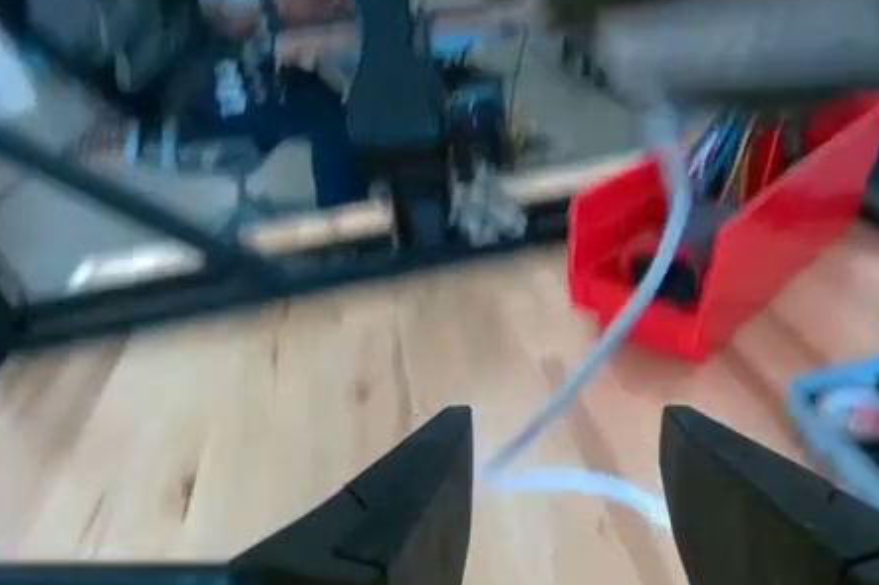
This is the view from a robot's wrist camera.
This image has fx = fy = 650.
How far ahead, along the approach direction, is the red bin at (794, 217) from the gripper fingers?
about 0.327 meters
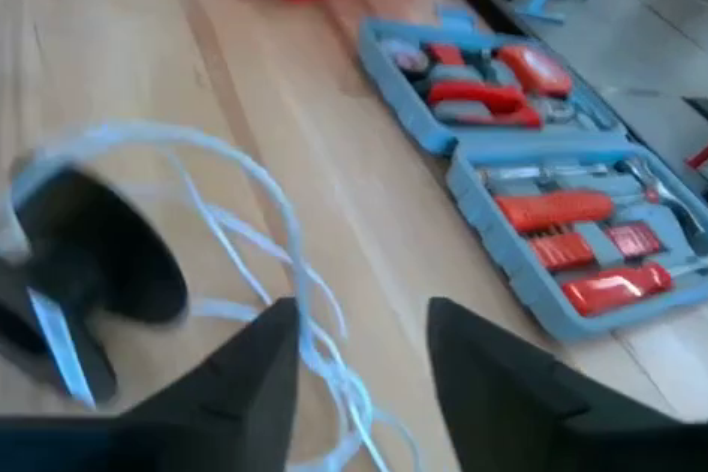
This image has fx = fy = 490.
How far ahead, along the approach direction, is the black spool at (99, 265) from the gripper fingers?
about 0.028 meters
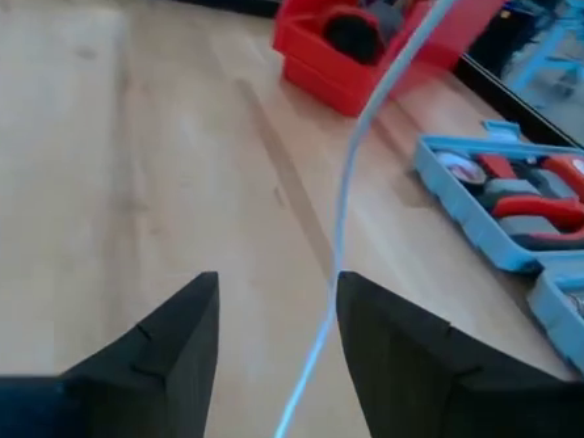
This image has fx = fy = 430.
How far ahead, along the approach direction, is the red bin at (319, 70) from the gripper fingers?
about 0.270 meters
